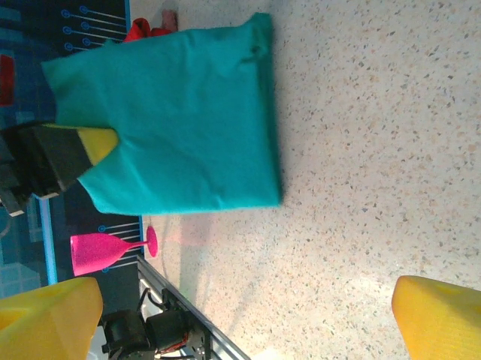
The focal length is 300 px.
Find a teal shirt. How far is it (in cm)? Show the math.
Location: (173, 120)
Edges: (157, 37), (171, 213)
Size in the image = √((171 - 157)² + (213 - 37)²) = 177 px
Physical size ≈ 17.1 cm
Depth = focal length · physical size / size in the image = 300 · 17.1 / 177 = 29.0 cm
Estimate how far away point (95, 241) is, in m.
0.613
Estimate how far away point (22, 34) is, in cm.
63.6
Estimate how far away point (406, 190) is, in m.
0.205
